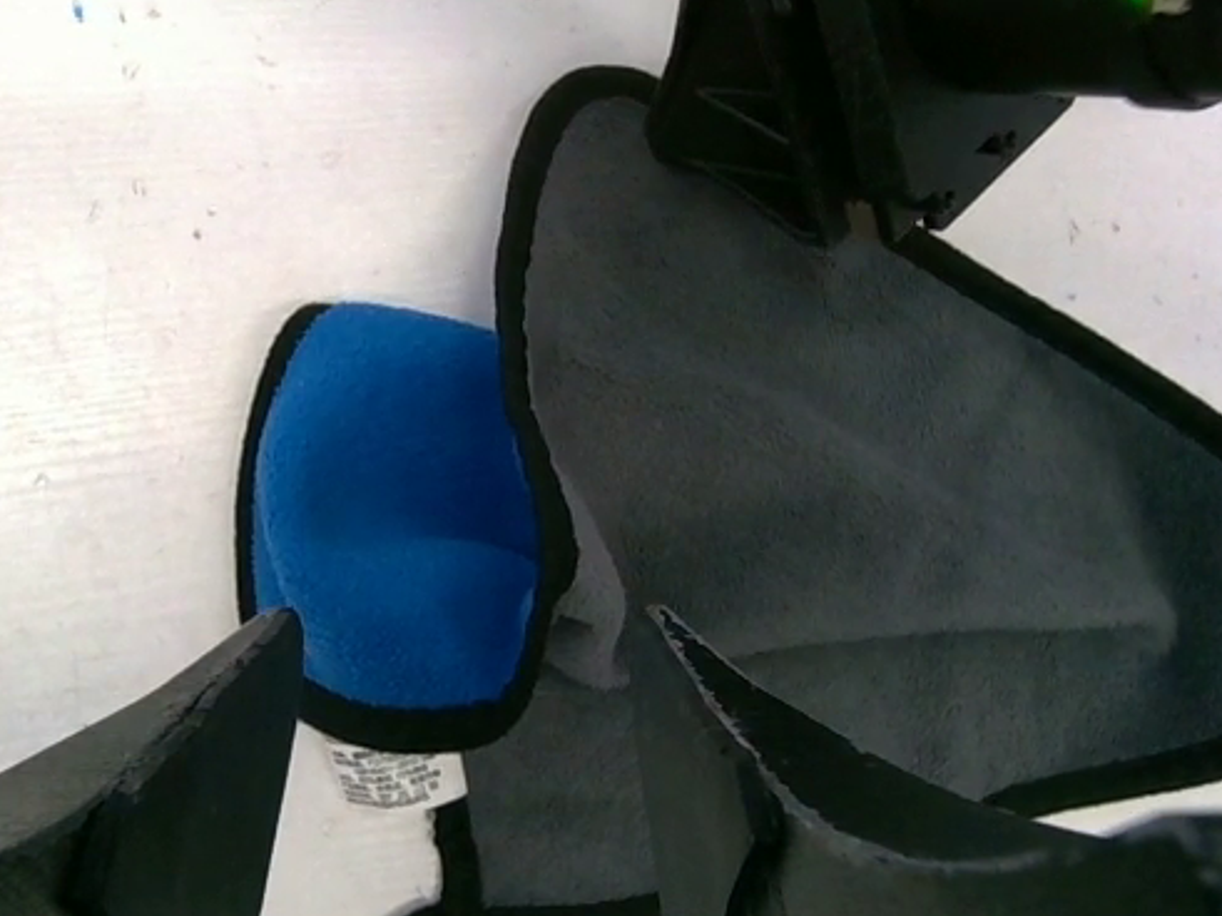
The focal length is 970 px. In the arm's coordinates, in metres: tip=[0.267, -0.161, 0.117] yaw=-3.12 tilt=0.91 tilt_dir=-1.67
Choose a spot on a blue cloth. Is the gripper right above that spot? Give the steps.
Blue cloth: pixel (391, 506)
Going straight down, the gripper lands at: (433, 593)
Offset right in the picture: about -0.009 m
Offset up in the picture: about 0.019 m
Picture right, in the arm's axes = (cos(yaw), sin(yaw)) = (cos(-3.12), sin(-3.12)) = (-1.000, -0.022)
Picture up, in the arm's axes = (-sin(yaw), cos(yaw)) = (0.022, -1.000)
Move = offset right * picture right + offset up * picture up = -0.009 * (-1.000, -0.022) + 0.019 * (0.022, -1.000) = (0.009, -0.019) m
Target = tip + move = (0.267, -0.161) + (0.009, -0.019) = (0.276, -0.180) m
Distance to move = sqrt(0.009^2 + (-0.019)^2) = 0.021 m
Lined up (within 0.02 m)? 0.021 >= 0.02, so no
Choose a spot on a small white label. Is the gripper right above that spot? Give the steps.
Small white label: pixel (382, 780)
Going straight down, the gripper lands at: (433, 593)
Offset right in the picture: about -0.010 m
Offset up in the picture: about -0.051 m
Picture right, in the arm's axes = (cos(yaw), sin(yaw)) = (cos(-3.12), sin(-3.12)) = (-1.000, -0.022)
Picture up, in the arm's axes = (-sin(yaw), cos(yaw)) = (0.022, -1.000)
Move = offset right * picture right + offset up * picture up = -0.010 * (-1.000, -0.022) + (-0.051) * (0.022, -1.000) = (0.009, 0.051) m
Target = tip + move = (0.267, -0.161) + (0.009, 0.051) = (0.276, -0.110) m
Distance to move = sqrt(0.009^2 + 0.051^2) = 0.052 m
Lined up (within 0.02 m)? 0.052 >= 0.02, so no
